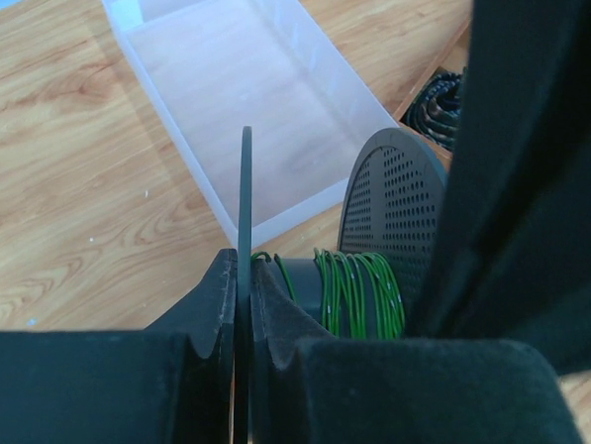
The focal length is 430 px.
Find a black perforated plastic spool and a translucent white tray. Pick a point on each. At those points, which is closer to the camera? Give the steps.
Black perforated plastic spool: pixel (397, 180), depth ≈ 17.1 cm
Translucent white tray: pixel (237, 61), depth ≈ 46.2 cm
Depths: 17.1 < 46.2
Closer to the camera: black perforated plastic spool
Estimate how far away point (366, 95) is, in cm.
38.6
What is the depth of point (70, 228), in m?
0.39
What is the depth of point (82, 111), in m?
0.43
